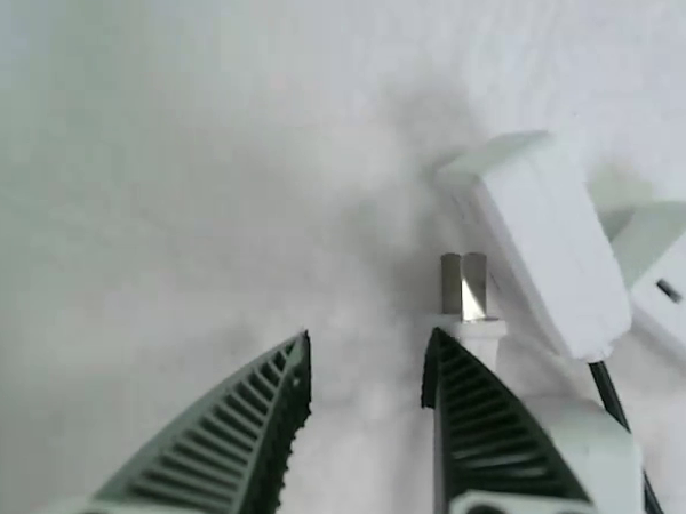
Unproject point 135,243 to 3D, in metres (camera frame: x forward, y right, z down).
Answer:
(0.125, -0.050, -0.003)

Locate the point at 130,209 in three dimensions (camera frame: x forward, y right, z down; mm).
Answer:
(123, -51, -11)

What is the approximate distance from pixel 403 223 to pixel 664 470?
90 millimetres

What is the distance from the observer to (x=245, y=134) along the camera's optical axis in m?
0.12

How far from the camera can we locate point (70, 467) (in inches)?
5.31

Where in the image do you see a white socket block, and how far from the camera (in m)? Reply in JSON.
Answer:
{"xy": [541, 238], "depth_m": 0.108}

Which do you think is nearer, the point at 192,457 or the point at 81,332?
the point at 192,457

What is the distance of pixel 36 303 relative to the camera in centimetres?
12.7

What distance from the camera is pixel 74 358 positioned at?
130 millimetres

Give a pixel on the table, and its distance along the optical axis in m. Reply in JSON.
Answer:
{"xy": [146, 152], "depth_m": 0.121}

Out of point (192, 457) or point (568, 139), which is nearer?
point (192, 457)

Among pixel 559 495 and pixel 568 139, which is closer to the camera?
pixel 559 495

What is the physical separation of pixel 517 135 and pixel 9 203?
0.12 metres

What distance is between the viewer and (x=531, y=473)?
0.09 metres

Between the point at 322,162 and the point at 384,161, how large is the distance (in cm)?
1.5

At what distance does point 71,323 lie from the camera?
0.422 ft

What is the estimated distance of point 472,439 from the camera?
9.4 centimetres

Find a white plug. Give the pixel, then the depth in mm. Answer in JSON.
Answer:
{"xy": [469, 300], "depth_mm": 120}

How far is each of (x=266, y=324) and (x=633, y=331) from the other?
0.09m

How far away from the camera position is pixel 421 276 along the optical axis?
0.13 metres
